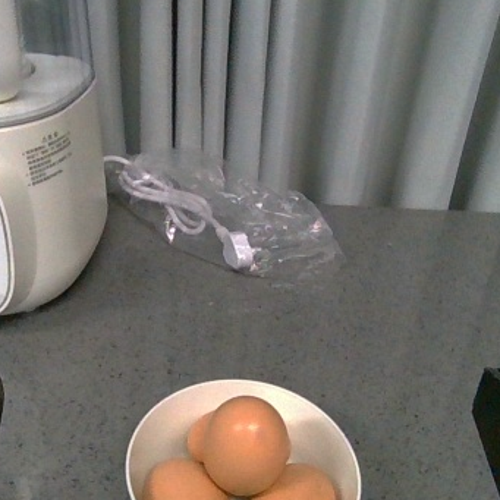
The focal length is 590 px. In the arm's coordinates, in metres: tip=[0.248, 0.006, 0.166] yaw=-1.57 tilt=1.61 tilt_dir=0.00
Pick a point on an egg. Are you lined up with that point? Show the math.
Egg: pixel (245, 445)
Going straight down, the gripper lands: below the image
Offset right in the image ≈ 0.019 m
Offset up in the image ≈ 0.122 m
Image right, in the arm's axes = (cos(yaw), sin(yaw)) = (cos(-1.57), sin(-1.57)) = (0.001, -1.000)
Image up, in the arm's axes = (-sin(yaw), cos(yaw)) = (1.000, 0.001)
Move = offset right × image right + offset up × image up = 0.019 × (0.001, -1.000) + 0.122 × (1.000, 0.001) = (0.122, -0.019) m
Goal = tip + move = (0.248, 0.006) + (0.122, -0.019) = (0.370, -0.013) m
Distance to move = √(0.122² + (-0.019)²) = 0.123 m
Lined up (within 0.02 m)? 0.123 ≥ 0.02, so no
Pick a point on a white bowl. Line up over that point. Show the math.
White bowl: pixel (342, 480)
Going straight down, the gripper lands: below the image
Offset right in the image ≈ 0.071 m
Offset up in the image ≈ 0.133 m
Image right, in the arm's axes = (cos(yaw), sin(yaw)) = (cos(-1.57), sin(-1.57)) = (0.001, -1.000)
Image up, in the arm's axes = (-sin(yaw), cos(yaw)) = (1.000, 0.001)
Move = offset right × image right + offset up × image up = 0.071 × (0.001, -1.000) + 0.133 × (1.000, 0.001) = (0.133, -0.071) m
Goal = tip + move = (0.248, 0.006) + (0.133, -0.071) = (0.381, -0.065) m
Distance to move = √(0.133² + (-0.071)²) = 0.151 m
Lined up already (within 0.02 m)? 0.151 ≥ 0.02, so no
